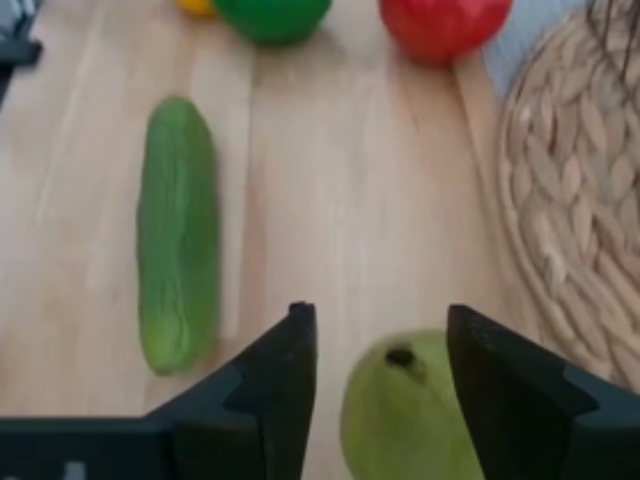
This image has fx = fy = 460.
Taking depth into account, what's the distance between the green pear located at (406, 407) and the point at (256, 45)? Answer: 29.6 cm
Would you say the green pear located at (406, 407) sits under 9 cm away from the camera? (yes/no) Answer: no
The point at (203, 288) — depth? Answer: 23.0 cm
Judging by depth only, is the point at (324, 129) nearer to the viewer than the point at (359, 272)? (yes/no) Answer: no
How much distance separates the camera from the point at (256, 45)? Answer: 33.9 cm
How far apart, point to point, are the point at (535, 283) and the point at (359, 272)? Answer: 8.8 cm
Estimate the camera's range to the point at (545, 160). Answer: 23.8 cm
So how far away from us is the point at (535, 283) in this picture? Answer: 21.2 cm
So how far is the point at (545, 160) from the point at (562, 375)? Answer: 20.2 cm
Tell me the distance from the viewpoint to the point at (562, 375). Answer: 6.7 cm
